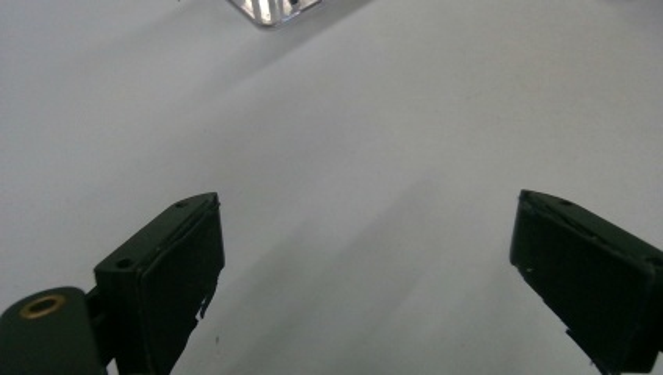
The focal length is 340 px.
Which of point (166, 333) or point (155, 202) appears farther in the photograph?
point (155, 202)

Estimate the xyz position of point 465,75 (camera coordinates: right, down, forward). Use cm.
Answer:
(7.0, -5.7, 17.4)

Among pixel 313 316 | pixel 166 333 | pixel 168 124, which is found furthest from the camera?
pixel 168 124

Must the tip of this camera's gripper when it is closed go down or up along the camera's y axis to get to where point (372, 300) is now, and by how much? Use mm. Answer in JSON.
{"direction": "down", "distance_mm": 34}

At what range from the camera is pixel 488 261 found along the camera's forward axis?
0.423 feet

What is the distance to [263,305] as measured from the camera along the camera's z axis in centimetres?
12.0

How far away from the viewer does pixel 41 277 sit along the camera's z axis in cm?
12.3

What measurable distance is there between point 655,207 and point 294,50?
0.589 feet

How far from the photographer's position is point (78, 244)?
12.9cm

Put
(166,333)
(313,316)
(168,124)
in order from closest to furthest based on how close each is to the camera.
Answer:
(166,333) → (313,316) → (168,124)

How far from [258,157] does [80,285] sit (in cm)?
8.2

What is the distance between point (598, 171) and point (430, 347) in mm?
110

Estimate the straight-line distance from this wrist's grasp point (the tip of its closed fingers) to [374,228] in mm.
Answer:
25

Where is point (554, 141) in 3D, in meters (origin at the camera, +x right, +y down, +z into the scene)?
(0.104, -0.021, 0.156)

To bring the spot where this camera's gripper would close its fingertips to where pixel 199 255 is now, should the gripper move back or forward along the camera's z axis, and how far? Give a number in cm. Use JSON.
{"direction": "back", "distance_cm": 3.4}

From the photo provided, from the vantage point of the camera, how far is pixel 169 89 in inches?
6.52

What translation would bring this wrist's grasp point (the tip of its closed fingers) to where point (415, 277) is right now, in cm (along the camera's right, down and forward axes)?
(2.1, 2.7, 1.4)

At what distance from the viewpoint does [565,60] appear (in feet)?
0.59

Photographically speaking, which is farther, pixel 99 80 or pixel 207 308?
pixel 99 80

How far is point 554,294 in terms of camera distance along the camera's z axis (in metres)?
0.08

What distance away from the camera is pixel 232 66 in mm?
174

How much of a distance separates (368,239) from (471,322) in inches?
1.83

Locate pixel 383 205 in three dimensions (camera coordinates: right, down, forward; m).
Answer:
(0.022, 0.008, 0.139)

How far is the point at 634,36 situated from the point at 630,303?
0.20m

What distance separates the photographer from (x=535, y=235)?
3.25 inches

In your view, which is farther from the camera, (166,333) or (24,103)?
(24,103)

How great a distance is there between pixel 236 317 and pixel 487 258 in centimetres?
9.5
